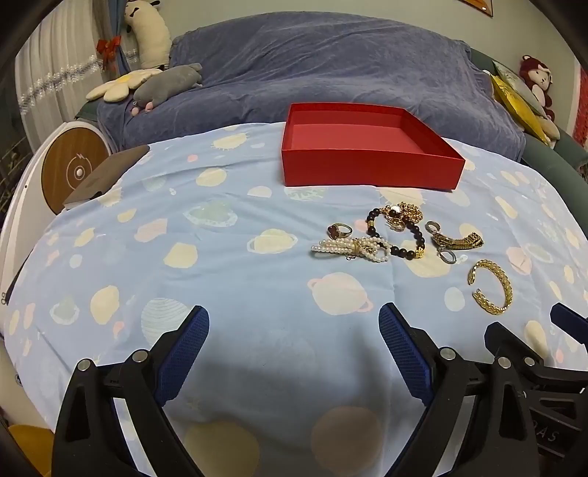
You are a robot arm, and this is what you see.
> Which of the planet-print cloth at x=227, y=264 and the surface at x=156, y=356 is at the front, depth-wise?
surface at x=156, y=356
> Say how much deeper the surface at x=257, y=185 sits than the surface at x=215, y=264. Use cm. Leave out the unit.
8.5
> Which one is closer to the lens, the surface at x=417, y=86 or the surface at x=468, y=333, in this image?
surface at x=468, y=333
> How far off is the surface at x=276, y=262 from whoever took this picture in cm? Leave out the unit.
19.5
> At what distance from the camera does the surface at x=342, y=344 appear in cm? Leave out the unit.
14.3
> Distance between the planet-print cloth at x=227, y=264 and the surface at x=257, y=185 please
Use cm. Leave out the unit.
12.7
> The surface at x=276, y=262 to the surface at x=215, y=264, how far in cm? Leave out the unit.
5.5
